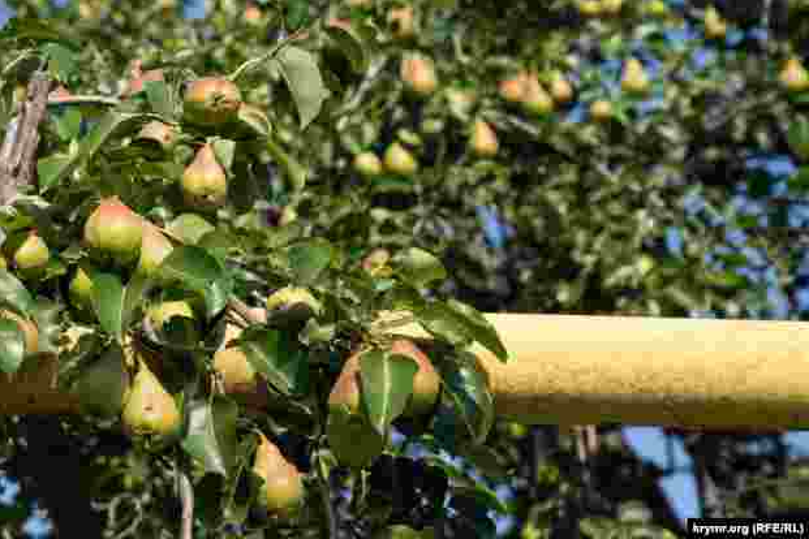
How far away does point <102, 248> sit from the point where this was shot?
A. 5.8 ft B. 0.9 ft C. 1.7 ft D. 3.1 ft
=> A.
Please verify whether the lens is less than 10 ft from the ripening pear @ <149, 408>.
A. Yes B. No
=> A.
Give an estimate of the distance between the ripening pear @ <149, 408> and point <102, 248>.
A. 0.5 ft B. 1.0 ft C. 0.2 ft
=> A.
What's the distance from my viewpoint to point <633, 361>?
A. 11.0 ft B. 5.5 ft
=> B.
